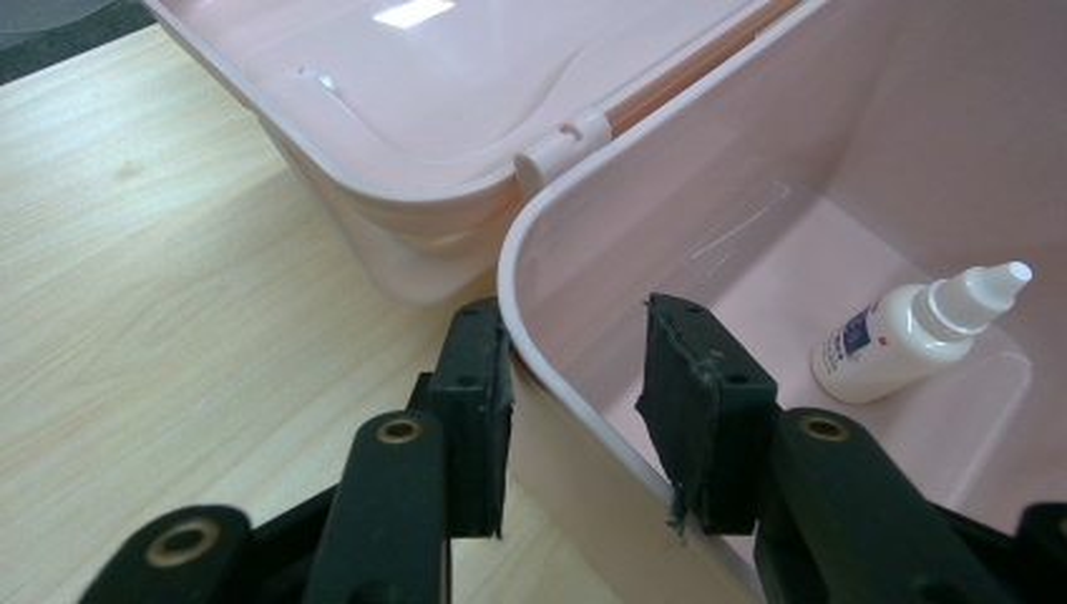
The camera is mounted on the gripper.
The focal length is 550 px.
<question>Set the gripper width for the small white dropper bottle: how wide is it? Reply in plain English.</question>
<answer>The small white dropper bottle measures 1.2 inches across.</answer>
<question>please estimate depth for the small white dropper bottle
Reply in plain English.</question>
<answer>Along the camera's viewing axis, the small white dropper bottle is 7.1 inches out.</answer>
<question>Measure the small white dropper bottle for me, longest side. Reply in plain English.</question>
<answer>The longest measurement of the small white dropper bottle is around 3.2 inches.</answer>
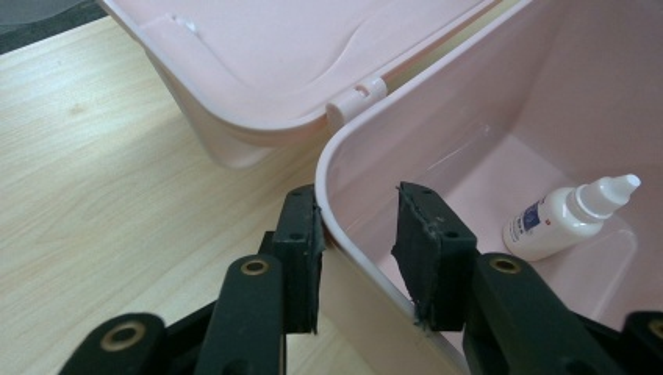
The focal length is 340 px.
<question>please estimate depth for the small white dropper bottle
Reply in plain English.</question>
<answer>Along the camera's viewing axis, the small white dropper bottle is 7.1 inches out.</answer>
